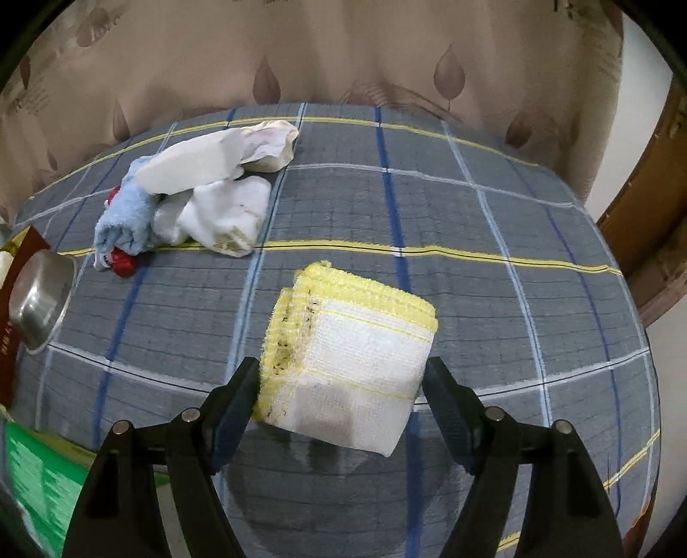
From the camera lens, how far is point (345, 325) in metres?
0.101

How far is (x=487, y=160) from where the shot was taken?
291mm

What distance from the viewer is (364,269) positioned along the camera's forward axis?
181 millimetres

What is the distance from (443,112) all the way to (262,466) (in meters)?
0.469

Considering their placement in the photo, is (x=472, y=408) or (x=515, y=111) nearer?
(x=472, y=408)

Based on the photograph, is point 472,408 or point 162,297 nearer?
point 472,408

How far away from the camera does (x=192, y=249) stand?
0.609 feet

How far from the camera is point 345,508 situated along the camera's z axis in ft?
0.334

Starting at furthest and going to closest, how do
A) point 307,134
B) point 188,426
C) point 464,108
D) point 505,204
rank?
point 464,108 > point 307,134 > point 505,204 > point 188,426

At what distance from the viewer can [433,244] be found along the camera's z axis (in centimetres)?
19.8

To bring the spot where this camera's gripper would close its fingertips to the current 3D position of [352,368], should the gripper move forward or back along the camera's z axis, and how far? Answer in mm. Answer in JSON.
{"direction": "back", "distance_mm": 31}

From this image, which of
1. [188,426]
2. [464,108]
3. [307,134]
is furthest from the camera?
[464,108]

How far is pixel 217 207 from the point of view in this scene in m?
0.150

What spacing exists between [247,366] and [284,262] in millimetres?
102

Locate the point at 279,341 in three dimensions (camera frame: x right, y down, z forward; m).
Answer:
(-0.025, 0.019, 0.100)

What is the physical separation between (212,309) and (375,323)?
115 millimetres

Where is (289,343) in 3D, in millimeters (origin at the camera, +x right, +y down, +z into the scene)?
(-20, 20, 99)

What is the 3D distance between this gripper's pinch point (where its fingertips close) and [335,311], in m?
0.040

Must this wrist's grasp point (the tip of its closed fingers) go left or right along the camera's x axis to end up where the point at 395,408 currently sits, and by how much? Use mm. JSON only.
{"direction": "right", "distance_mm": 20}

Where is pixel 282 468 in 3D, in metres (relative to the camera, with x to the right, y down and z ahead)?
(-0.031, 0.092, 0.112)

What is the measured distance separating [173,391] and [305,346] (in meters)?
0.101

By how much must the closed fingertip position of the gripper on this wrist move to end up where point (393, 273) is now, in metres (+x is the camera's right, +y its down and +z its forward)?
(0.034, -0.049, 0.053)

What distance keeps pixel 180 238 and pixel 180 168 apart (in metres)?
0.062

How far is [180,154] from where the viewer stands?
129mm

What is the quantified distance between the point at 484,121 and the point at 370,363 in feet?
1.435

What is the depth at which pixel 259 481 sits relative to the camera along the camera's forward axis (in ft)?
0.351

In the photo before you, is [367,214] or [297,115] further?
[297,115]
